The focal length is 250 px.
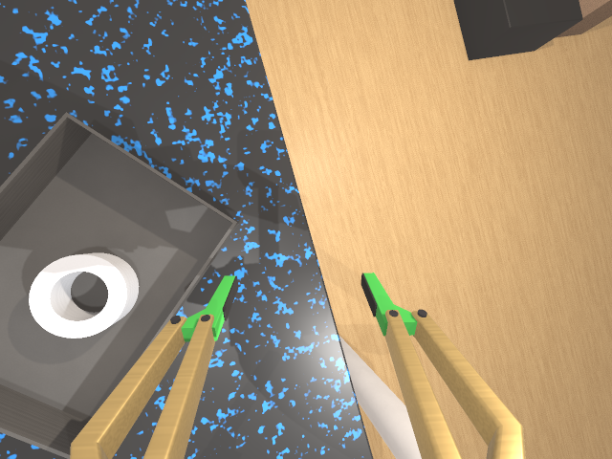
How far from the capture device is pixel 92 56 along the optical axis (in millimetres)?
186

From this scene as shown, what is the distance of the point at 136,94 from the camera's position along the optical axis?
192 millimetres

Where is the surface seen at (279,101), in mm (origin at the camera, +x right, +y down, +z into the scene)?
(-117, -566, 1106)

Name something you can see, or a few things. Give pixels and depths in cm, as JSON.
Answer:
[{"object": "tray", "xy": [94, 216], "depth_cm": 18.1}]

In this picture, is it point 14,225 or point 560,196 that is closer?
point 14,225

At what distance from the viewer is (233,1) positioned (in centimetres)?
21.1

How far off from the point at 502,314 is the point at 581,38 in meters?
1.794

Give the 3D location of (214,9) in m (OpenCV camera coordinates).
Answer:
(-0.076, -0.183, 0.207)

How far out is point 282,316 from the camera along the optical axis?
21.3 cm

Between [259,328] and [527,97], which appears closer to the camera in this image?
[259,328]

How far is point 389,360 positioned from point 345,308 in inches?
13.65

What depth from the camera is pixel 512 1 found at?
3.743ft

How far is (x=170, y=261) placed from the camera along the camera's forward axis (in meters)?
0.192

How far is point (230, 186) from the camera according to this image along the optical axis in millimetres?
207

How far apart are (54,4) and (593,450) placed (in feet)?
8.991

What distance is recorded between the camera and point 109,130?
0.615 ft

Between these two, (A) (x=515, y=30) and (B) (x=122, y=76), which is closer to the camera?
(B) (x=122, y=76)

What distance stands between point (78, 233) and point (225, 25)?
0.658 ft
